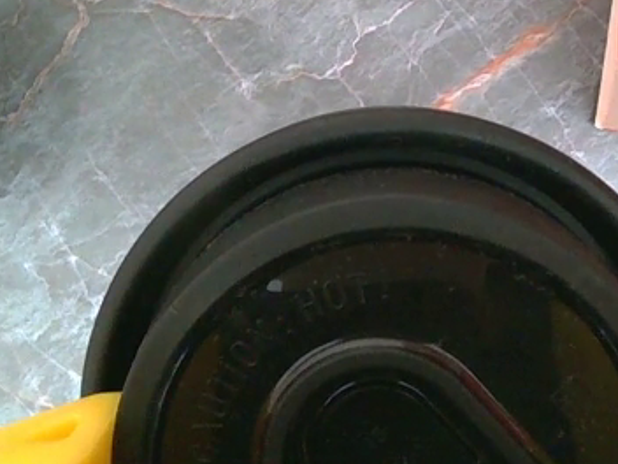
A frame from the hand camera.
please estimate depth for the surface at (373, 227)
It's roughly 3 inches from the lens.

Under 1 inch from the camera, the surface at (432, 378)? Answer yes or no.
No.

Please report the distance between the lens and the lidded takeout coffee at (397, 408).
The lidded takeout coffee at (397, 408) sits about 3 inches away.

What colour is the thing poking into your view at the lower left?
It is yellow.

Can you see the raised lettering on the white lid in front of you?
There is raised lettering on the lid, but the lid is black, not white.

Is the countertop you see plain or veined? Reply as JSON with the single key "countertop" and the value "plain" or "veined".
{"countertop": "veined"}

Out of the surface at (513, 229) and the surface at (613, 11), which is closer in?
Closer: the surface at (513, 229)

